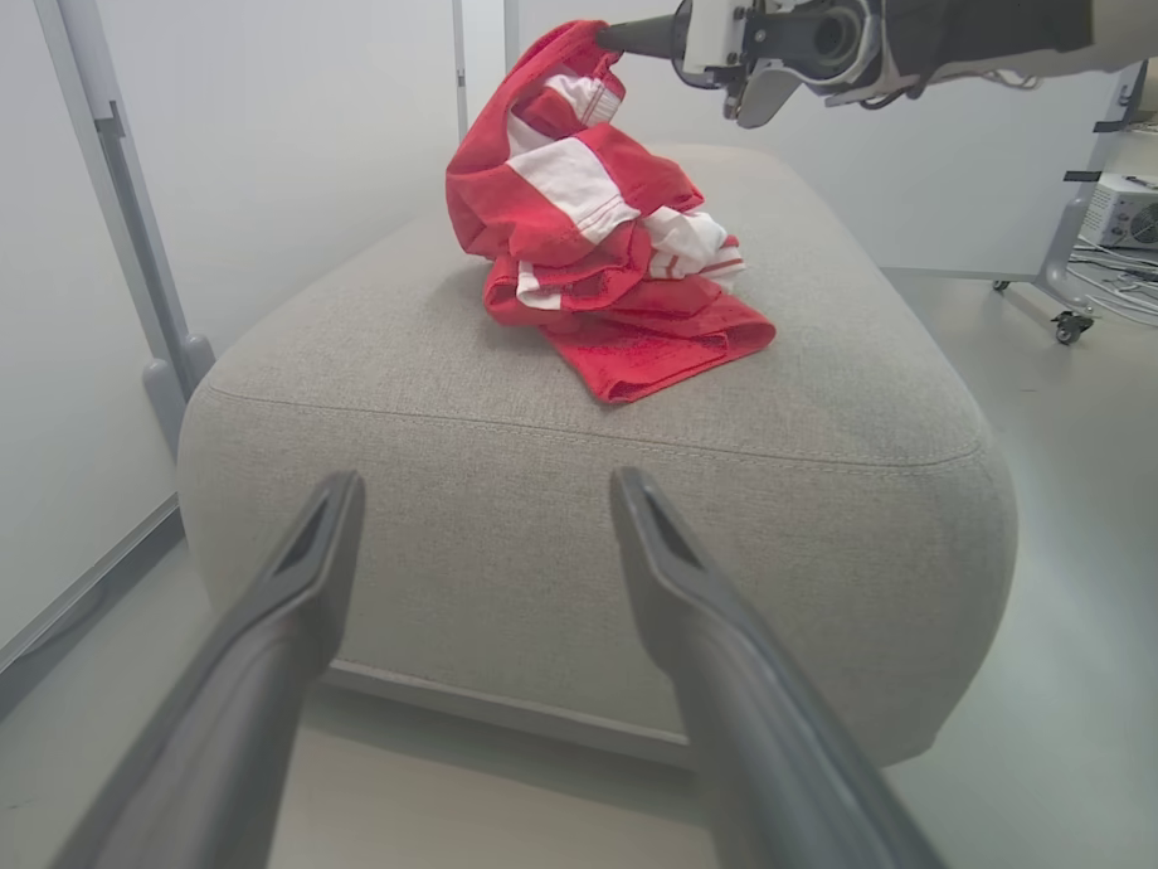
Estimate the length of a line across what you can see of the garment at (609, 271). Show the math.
Actual size ~ 21.8 cm
Opposite edges: (498, 89), (676, 381)
Apparent size = sqrt((676 - 498)**2 + (381 - 89)**2) = 342 px
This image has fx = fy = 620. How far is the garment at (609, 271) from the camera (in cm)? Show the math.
Distance from the camera = focal length * actual size / apparent size = 620 * 21.8 / 342 = 39.5 cm
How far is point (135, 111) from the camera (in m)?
0.644
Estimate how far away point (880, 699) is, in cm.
36.4
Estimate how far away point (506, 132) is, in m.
0.390
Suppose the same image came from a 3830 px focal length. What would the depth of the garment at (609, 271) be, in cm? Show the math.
Distance from the camera = focal length * actual size / apparent size = 3830 * 21.8 / 342 = 244.1 cm
